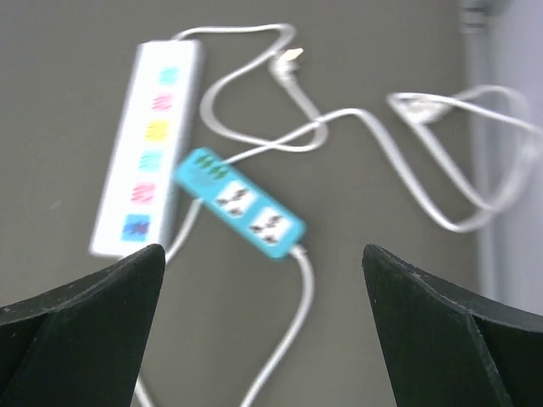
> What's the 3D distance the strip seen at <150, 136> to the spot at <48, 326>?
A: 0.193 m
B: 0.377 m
B
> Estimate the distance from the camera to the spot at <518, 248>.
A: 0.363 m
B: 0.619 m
A
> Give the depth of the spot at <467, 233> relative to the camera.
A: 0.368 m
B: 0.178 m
A
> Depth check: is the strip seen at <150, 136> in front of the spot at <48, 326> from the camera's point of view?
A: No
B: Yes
A
